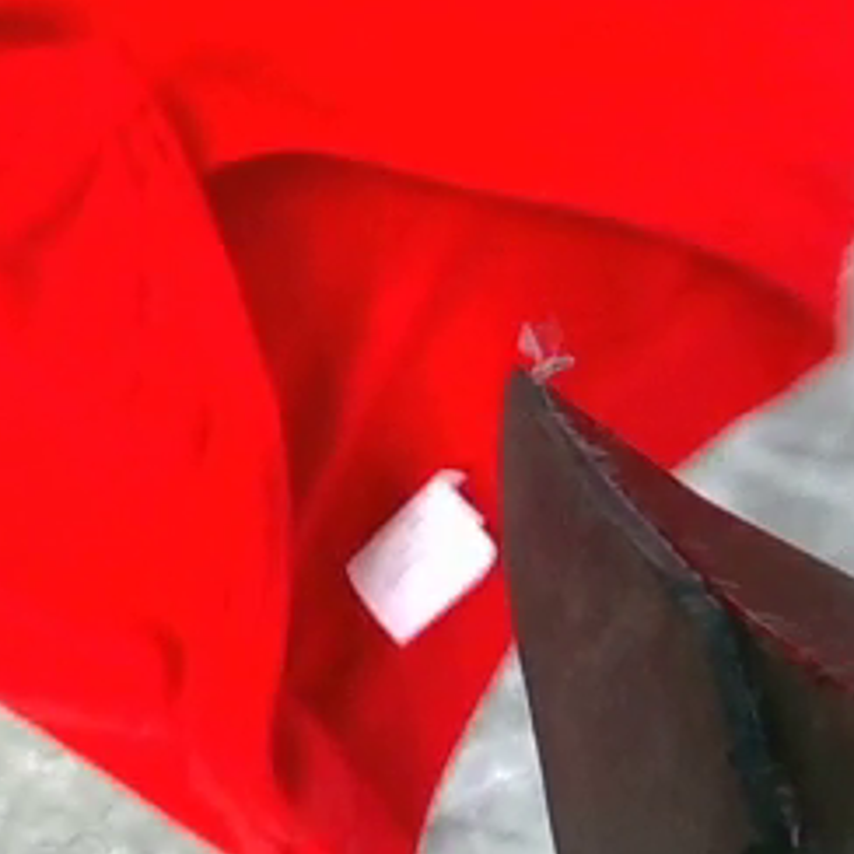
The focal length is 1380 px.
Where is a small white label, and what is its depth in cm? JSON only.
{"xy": [425, 554], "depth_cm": 26.1}
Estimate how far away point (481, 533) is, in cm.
26.1
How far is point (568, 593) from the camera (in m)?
0.114
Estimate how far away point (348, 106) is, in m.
0.244
